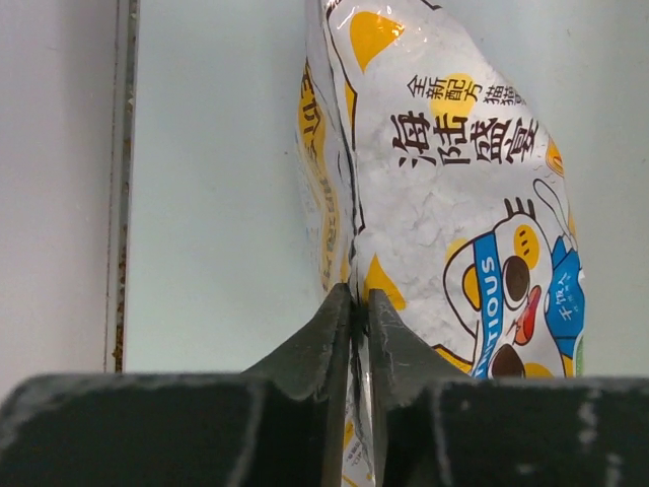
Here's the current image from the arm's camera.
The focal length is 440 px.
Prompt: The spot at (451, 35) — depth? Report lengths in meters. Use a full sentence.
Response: The camera is separated from the spot at (451, 35) by 0.177 m.

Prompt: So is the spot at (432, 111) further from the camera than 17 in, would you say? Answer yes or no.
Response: no

